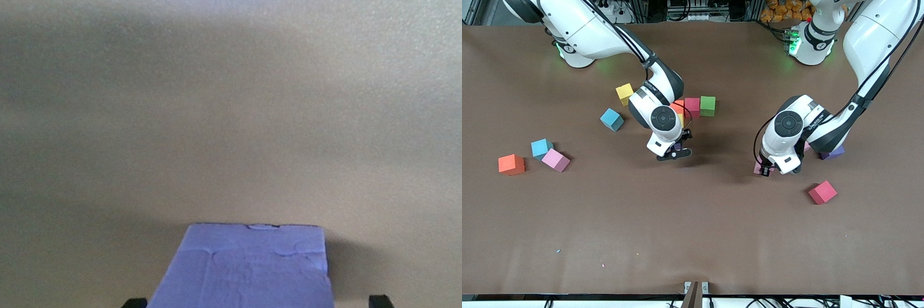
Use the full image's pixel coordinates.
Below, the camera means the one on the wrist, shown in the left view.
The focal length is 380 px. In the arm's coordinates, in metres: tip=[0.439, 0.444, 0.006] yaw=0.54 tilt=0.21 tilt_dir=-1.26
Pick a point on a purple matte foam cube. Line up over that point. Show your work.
Purple matte foam cube: pixel (245, 303)
Where the gripper would land: (262, 287)
Offset right in the image ≈ 0.000 m
Offset up in the image ≈ 0.031 m (measured in the arm's xy plane; from this camera angle, the point appears below the landing spot)
Image right, in the arm's axes = (cos(yaw), sin(yaw)) = (cos(0.54), sin(0.54)) = (0.858, 0.514)
Image up, in the arm's axes = (-sin(yaw), cos(yaw)) = (-0.514, 0.858)
Move = offset right × image right + offset up × image up = 0.000 × (0.858, 0.514) + 0.031 × (-0.514, 0.858) = (-0.016, 0.027) m
New position = tip + move = (0.439, 0.444) + (-0.016, 0.027) = (0.423, 0.471) m
Distance to move = √((-0.016)² + 0.027²) = 0.031 m
Already lined up (within 0.02 m)? 0.031 ≥ 0.02, so no
